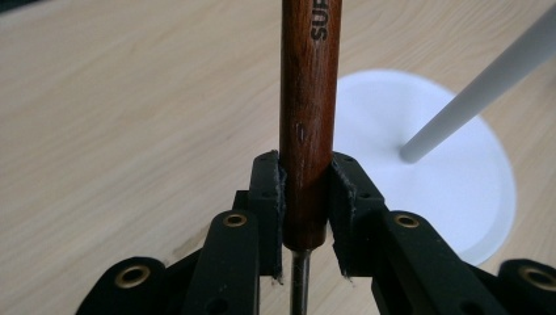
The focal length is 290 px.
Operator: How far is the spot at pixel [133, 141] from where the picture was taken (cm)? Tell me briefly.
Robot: About 25.5 centimeters.
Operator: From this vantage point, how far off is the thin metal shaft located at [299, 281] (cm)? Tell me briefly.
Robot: Close to 10.3 centimeters.
